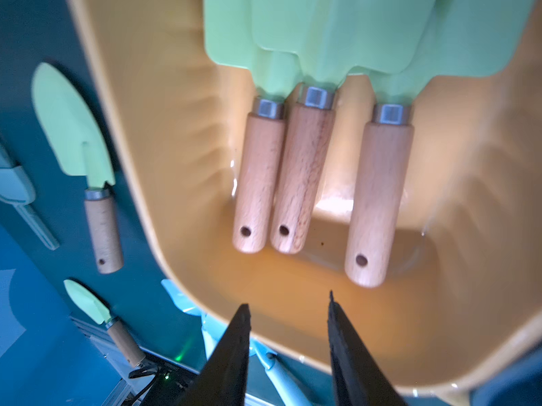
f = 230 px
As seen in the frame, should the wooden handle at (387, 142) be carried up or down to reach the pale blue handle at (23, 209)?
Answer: down
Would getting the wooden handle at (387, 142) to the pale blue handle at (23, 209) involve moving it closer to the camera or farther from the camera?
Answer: farther
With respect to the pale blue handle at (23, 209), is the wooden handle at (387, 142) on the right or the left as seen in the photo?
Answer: right
